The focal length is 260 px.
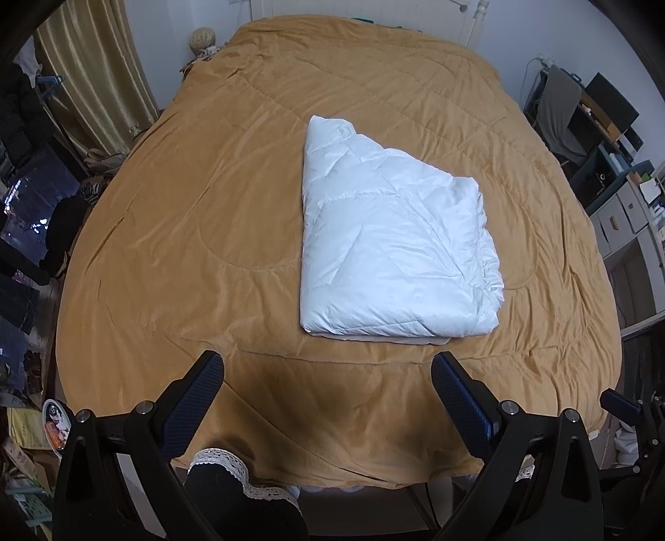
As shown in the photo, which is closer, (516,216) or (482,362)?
(482,362)

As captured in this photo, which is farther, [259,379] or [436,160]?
[436,160]

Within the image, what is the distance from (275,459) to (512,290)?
51.1 cm

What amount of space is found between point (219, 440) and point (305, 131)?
0.64 metres

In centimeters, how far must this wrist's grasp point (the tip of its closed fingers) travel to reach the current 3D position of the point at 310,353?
23.1

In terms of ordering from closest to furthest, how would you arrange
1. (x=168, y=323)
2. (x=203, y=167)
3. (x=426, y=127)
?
(x=168, y=323), (x=203, y=167), (x=426, y=127)

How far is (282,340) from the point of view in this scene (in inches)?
13.92

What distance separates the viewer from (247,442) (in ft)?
0.94

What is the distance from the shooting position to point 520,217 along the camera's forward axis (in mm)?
484

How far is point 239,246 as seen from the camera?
40.8cm

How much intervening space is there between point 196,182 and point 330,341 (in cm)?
41.0

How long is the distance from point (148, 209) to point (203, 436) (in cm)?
43.4

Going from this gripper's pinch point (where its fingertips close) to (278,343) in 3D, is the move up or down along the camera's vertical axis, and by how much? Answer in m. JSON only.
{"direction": "down", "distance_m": 0.056}

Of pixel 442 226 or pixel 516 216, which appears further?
pixel 516 216

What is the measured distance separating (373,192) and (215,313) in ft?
0.98

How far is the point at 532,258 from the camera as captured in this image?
0.44m

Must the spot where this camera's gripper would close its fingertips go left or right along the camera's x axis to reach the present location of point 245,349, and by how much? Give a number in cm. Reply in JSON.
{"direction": "left", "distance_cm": 11.5}

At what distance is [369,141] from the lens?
0.41m

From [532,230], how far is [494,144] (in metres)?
0.35

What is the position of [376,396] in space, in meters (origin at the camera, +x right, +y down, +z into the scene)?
(0.070, 0.165, 0.331)

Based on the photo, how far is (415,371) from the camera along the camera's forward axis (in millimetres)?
349

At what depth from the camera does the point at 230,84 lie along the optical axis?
632 mm

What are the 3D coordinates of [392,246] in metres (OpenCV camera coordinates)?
(0.087, -0.043, 0.332)

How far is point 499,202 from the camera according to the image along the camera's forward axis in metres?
0.50

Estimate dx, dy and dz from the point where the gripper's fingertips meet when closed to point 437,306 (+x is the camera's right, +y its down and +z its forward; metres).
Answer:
(0.143, 0.000, 0.178)

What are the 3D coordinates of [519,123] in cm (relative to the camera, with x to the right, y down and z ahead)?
(84.6, -68.2, 72.3)

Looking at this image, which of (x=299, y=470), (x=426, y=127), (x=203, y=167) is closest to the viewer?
(x=299, y=470)
